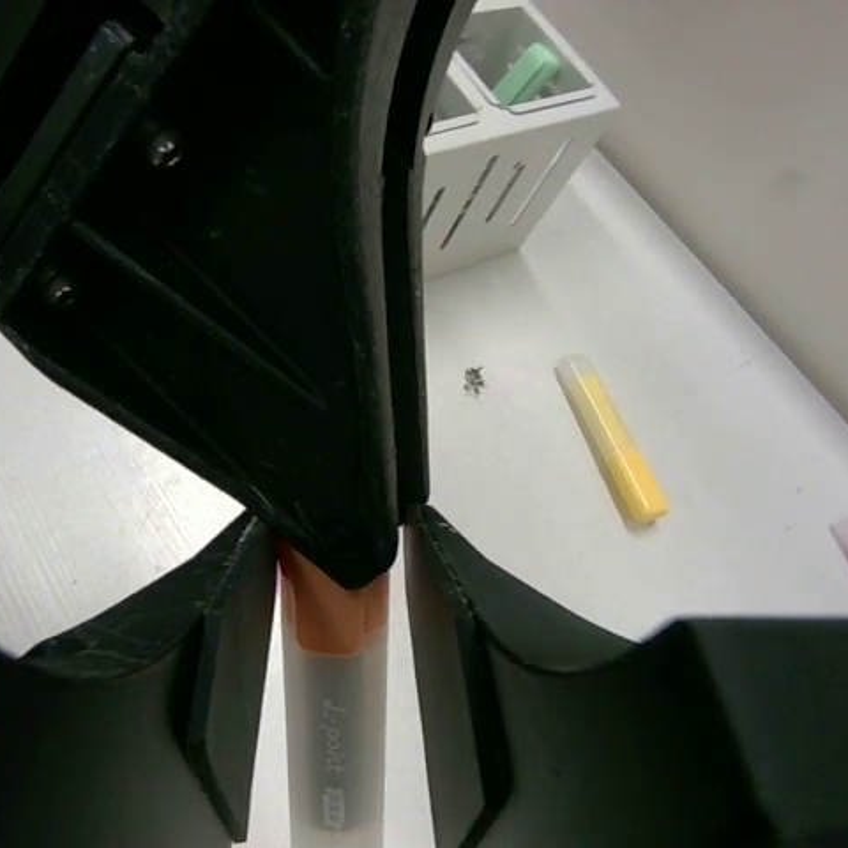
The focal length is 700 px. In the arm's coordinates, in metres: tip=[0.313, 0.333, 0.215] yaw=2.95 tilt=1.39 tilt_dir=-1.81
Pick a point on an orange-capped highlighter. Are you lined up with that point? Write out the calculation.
Orange-capped highlighter: at (336, 707)
Where the gripper would land if it went straight down: (338, 518)
Offset right in the image ≈ 0.006 m
Offset up in the image ≈ -0.036 m
Image right, in the arm's axes = (cos(yaw), sin(yaw)) = (cos(2.95), sin(2.95)) = (-0.982, 0.190)
Image up, in the arm's axes = (-sin(yaw), cos(yaw)) = (-0.190, -0.982)
Move = offset right * image right + offset up * image up = 0.006 * (-0.982, 0.190) + (-0.036) * (-0.190, -0.982) = (0.001, 0.036) m
Target = tip + move = (0.313, 0.333) + (0.001, 0.036) = (0.314, 0.369) m
Distance to move = sqrt(0.001^2 + 0.036^2) = 0.036 m
Lined up (within 0.02 m)? 0.036 >= 0.02, so no
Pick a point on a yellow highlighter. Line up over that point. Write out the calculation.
Yellow highlighter: at (613, 439)
Where the gripper would land if it went straight down: (338, 518)
Offset right in the image ≈ 0.227 m
Offset up in the image ≈ 0.152 m
Image right, in the arm's axes = (cos(yaw), sin(yaw)) = (cos(2.95), sin(2.95)) = (-0.982, 0.190)
Image up, in the arm's axes = (-sin(yaw), cos(yaw)) = (-0.190, -0.982)
Move = offset right * image right + offset up * image up = 0.227 * (-0.982, 0.190) + 0.152 * (-0.190, -0.982) = (-0.252, -0.106) m
Target = tip + move = (0.313, 0.333) + (-0.252, -0.106) = (0.061, 0.227) m
Distance to move = sqrt((-0.252)^2 + (-0.106)^2) = 0.273 m
Already lined up (within 0.02 m)? 0.273 >= 0.02, so no
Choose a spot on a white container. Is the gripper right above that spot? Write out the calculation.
White container: at (504, 142)
Where the gripper would land if it went straight down: (338, 518)
Offset right in the image ≈ 0.112 m
Offset up in the image ≈ 0.259 m
Image right, in the arm's axes = (cos(yaw), sin(yaw)) = (cos(2.95), sin(2.95)) = (-0.982, 0.190)
Image up, in the arm's axes = (-sin(yaw), cos(yaw)) = (-0.190, -0.982)
Move = offset right * image right + offset up * image up = 0.112 * (-0.982, 0.190) + 0.259 * (-0.190, -0.982) = (-0.159, -0.233) m
Target = tip + move = (0.313, 0.333) + (-0.159, -0.233) = (0.154, 0.100) m
Distance to move = sqrt((-0.159)^2 + (-0.233)^2) = 0.282 m
Lined up (within 0.02 m)? 0.282 >= 0.02, so no
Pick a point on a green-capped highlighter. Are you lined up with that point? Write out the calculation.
Green-capped highlighter: at (530, 75)
Where the gripper would land if it went straight down: (338, 518)
Offset right in the image ≈ 0.138 m
Offset up in the image ≈ 0.328 m
Image right, in the arm's axes = (cos(yaw), sin(yaw)) = (cos(2.95), sin(2.95)) = (-0.982, 0.190)
Image up, in the arm's axes = (-sin(yaw), cos(yaw)) = (-0.190, -0.982)
Move = offset right * image right + offset up * image up = 0.138 * (-0.982, 0.190) + 0.328 * (-0.190, -0.982) = (-0.198, -0.296) m
Target = tip + move = (0.313, 0.333) + (-0.198, -0.296) = (0.115, 0.037) m
Distance to move = sqrt((-0.198)^2 + (-0.296)^2) = 0.356 m
Lined up (within 0.02 m)? 0.356 >= 0.02, so no
